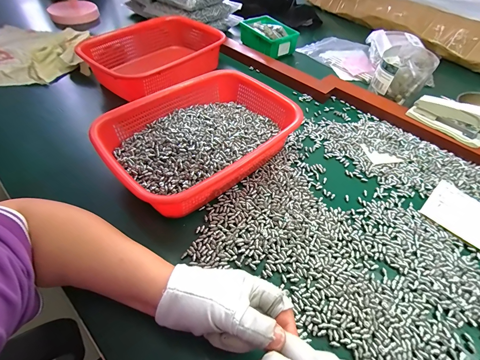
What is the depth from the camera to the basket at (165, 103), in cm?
40.1
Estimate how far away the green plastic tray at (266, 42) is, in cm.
68.5
